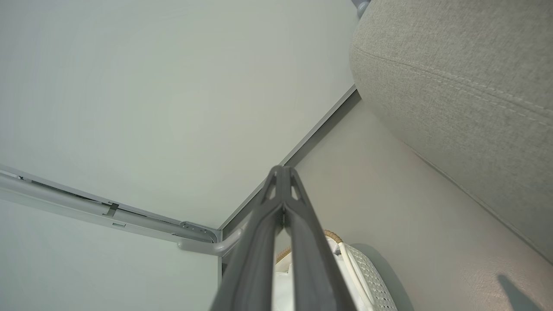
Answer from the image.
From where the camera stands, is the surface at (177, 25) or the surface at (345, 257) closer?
It's the surface at (345, 257).
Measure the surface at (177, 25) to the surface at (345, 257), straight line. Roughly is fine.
It's about 603 millimetres.
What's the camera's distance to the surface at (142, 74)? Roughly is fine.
It's 528 millimetres away.
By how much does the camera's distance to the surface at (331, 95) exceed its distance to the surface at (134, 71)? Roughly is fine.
Estimated 153 millimetres.
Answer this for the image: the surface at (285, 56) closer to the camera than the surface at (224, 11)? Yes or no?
no
